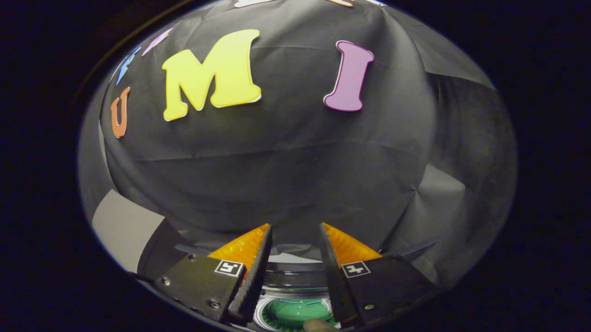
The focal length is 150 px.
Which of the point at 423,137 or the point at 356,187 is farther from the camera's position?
the point at 356,187

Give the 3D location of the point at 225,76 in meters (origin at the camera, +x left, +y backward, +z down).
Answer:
(0.198, -0.281, -0.276)

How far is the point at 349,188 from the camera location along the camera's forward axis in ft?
1.72

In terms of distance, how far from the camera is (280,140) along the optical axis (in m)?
0.41

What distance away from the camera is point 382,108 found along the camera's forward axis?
37.4 cm

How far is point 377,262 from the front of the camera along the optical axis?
63 millimetres

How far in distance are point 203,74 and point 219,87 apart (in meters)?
0.08

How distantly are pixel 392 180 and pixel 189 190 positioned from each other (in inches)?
31.23

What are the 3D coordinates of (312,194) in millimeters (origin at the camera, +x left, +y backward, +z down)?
(-46, -533, 113)

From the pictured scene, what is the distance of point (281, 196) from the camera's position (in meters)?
0.53

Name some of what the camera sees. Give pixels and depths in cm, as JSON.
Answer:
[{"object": "square black-and-white marker", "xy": [229, 267], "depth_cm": 6.0}]

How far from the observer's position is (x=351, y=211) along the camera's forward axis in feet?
1.89

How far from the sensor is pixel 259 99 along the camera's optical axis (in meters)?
0.34

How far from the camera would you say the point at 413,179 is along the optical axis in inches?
16.87

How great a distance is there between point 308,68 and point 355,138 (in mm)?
276

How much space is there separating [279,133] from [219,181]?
0.29 metres

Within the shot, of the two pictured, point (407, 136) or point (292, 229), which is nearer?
point (407, 136)

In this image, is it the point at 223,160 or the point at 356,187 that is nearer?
the point at 223,160
